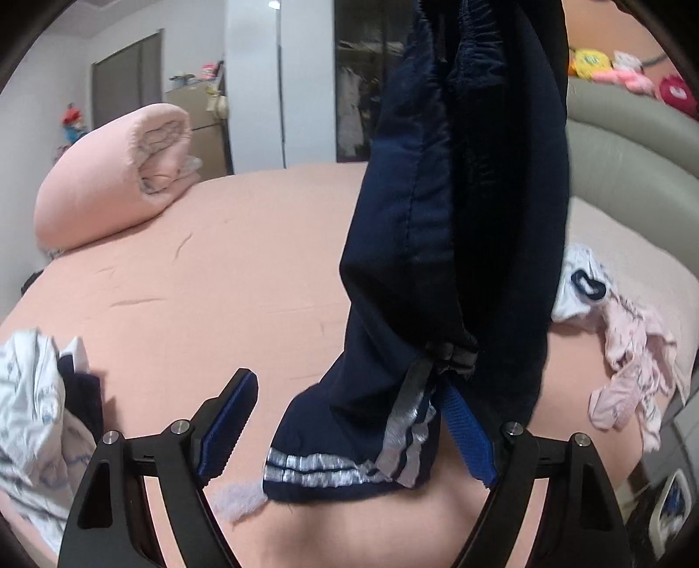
Checking the spot at pixel <444, 377> against the spot at pixel <257, 117>, the farther from the camera turns out to be the spot at pixel <257, 117>.
The camera is separated from the spot at pixel <459, 381> by 10 cm.
The depth of the spot at pixel <244, 499> is 15 cm.
As for the spot at pixel <305, 89> and the spot at pixel <350, 197>, the farther away is the spot at pixel <305, 89>.
The camera sees the spot at pixel <471, 433> at a depth of 7 cm.
Straight-line distance, the spot at pixel <244, 499> to the spot at pixel <444, 377>: 18 cm.
As the crow flies, the spot at pixel <257, 117> to the spot at pixel <471, 433> is 204 cm.
As the crow flies, the spot at pixel <305, 89> to the spot at pixel <459, 381> is 203 cm.
